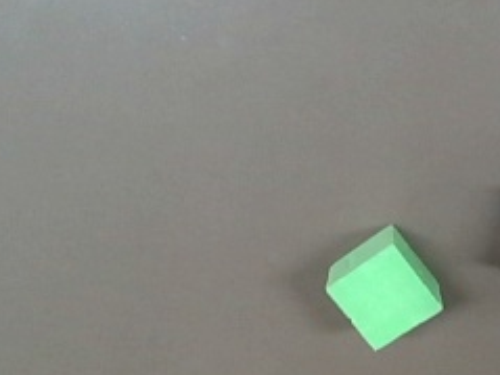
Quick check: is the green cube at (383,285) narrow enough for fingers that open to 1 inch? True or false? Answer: False.
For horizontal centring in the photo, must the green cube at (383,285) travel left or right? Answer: left
